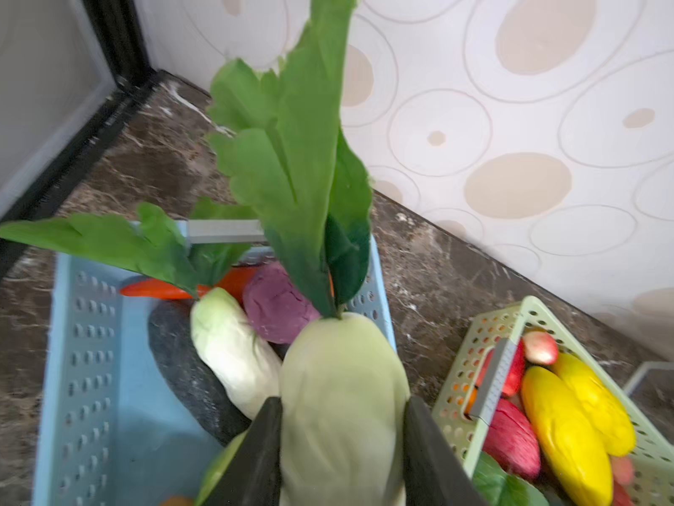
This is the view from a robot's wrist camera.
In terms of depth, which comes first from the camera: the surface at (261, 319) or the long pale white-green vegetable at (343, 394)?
long pale white-green vegetable at (343, 394)
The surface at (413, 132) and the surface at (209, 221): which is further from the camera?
surface at (413, 132)
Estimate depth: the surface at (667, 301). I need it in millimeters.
404
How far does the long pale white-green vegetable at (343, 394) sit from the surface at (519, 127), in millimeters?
290
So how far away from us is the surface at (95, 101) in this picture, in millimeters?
315
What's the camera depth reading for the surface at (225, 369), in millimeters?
198
